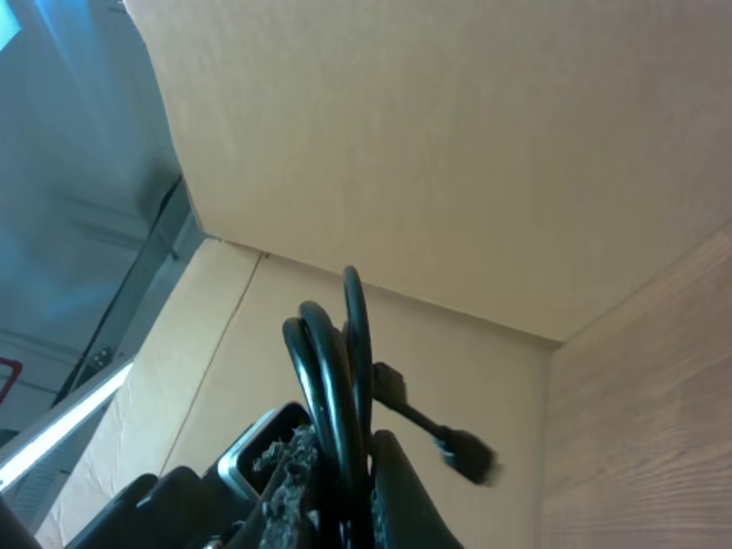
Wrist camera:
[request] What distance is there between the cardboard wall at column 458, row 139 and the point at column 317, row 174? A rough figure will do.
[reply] About 25 cm.
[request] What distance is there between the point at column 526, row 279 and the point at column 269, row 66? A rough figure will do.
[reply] About 53 cm.
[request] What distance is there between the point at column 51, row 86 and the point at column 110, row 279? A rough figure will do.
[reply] About 156 cm.
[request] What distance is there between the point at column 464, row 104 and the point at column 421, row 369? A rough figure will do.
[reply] About 60 cm.
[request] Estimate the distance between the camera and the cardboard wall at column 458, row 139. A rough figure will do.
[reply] About 62 cm.
